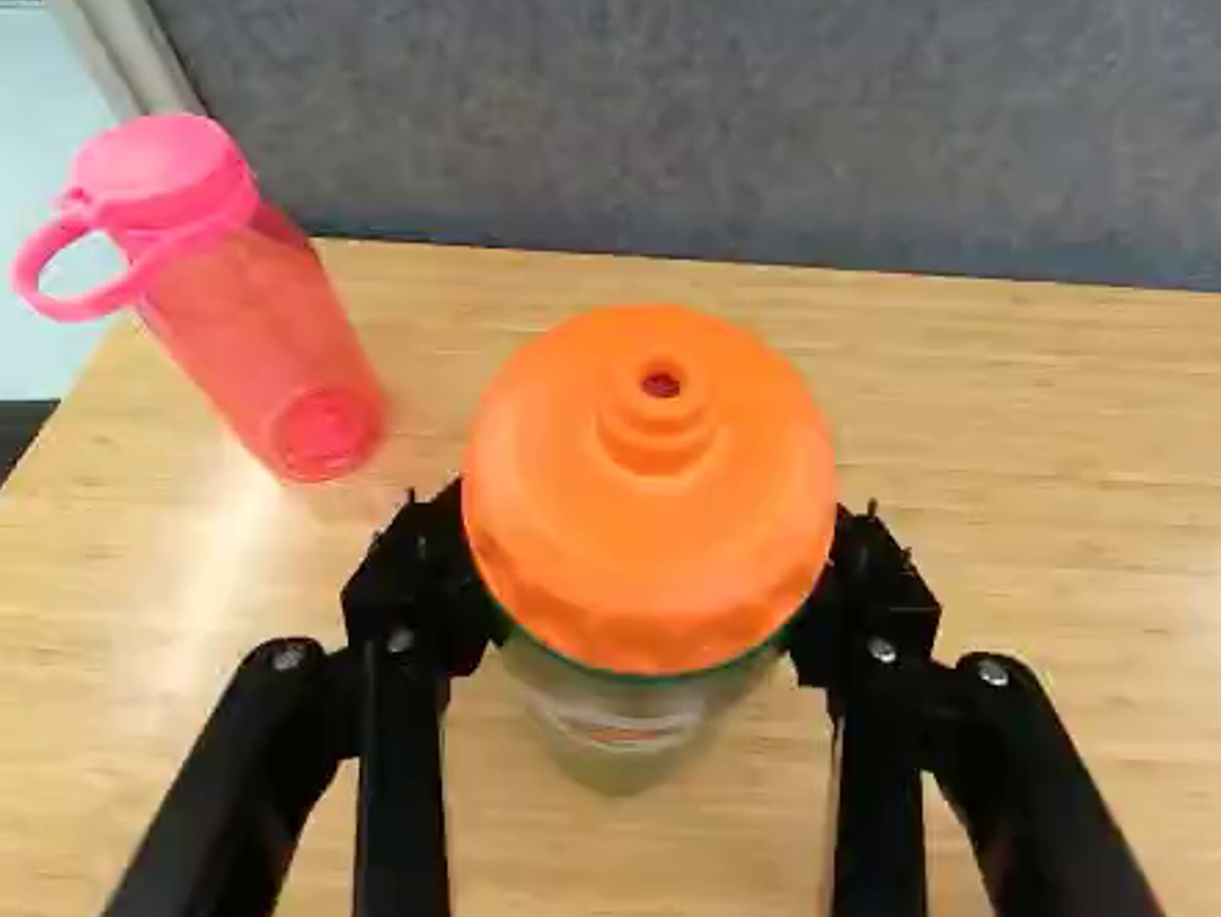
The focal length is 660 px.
Can I get the width of the orange lid at (647, 481)? No need to be exact. Answer: Around 6 cm across.
How far does the pink bottle lie from the point of view of this shot? No need to be exact. Answer: 23 cm from the camera.
What's the camera's distance to the pink lid at (161, 183)? No need to be exact. Answer: 21 cm from the camera.
